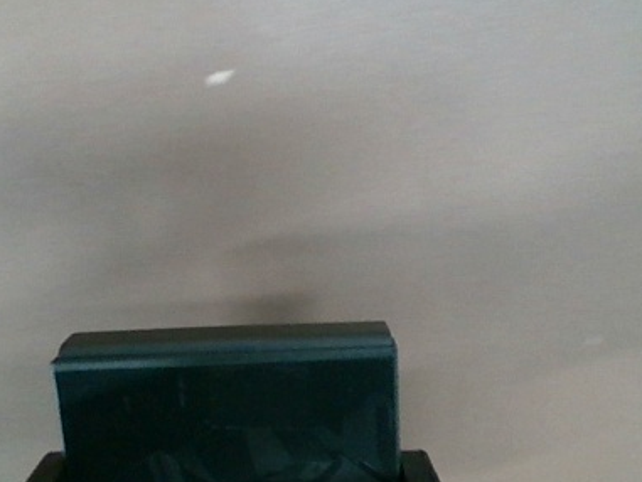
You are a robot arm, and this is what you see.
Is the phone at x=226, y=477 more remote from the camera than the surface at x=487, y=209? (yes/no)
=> No.
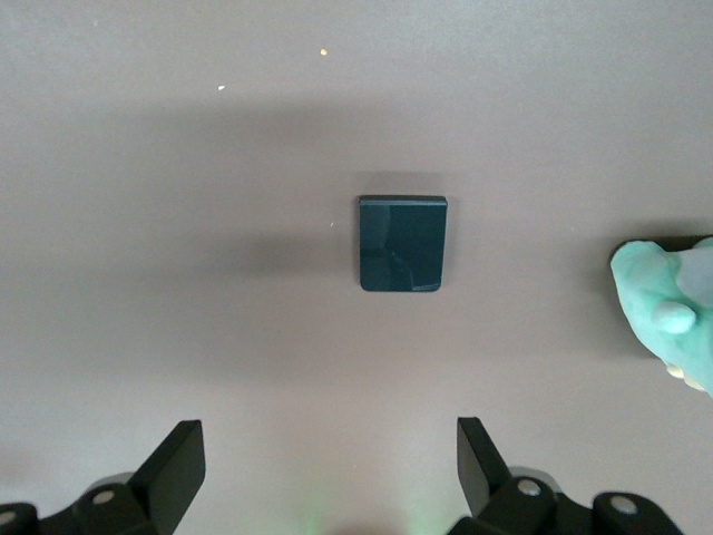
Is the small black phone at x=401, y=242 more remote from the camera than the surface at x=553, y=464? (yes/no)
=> No.
